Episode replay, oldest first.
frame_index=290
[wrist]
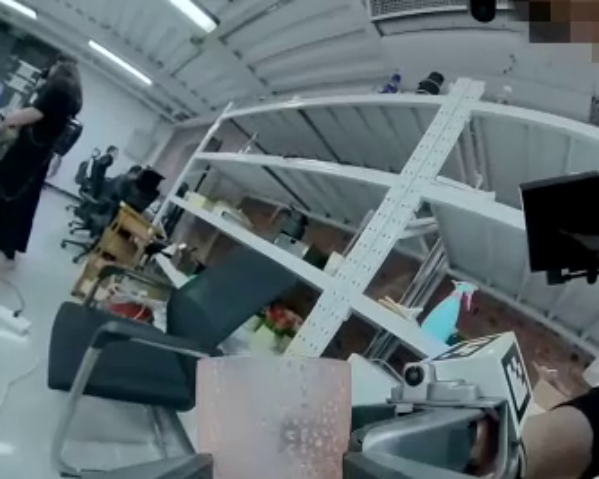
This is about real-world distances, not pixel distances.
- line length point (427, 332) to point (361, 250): 0.36 metres
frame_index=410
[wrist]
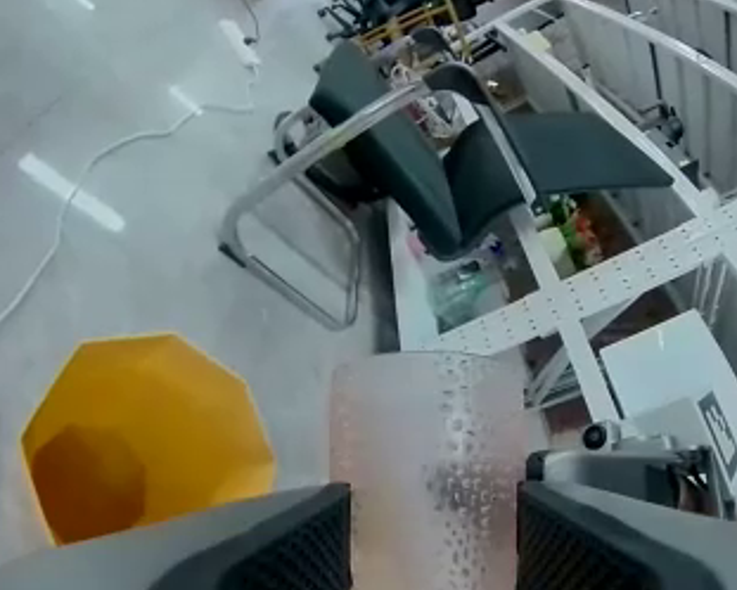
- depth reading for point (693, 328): 0.59 metres
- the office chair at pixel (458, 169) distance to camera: 1.07 metres
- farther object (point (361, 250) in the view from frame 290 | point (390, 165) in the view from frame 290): point (390, 165) in the view from frame 290
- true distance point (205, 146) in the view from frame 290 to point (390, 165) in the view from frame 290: 1.71 metres
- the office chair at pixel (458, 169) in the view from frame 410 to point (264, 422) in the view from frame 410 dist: 0.89 metres
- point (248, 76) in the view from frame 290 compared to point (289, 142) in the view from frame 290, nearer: point (289, 142) in the view from frame 290
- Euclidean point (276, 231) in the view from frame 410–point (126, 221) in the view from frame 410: 0.45 metres
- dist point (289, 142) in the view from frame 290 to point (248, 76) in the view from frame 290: 2.18 metres
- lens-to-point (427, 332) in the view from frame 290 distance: 0.71 metres
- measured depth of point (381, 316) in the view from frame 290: 0.81 metres
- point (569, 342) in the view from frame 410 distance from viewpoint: 0.74 metres
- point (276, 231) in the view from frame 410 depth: 1.07 metres
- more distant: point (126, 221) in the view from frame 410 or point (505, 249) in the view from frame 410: point (505, 249) in the view from frame 410
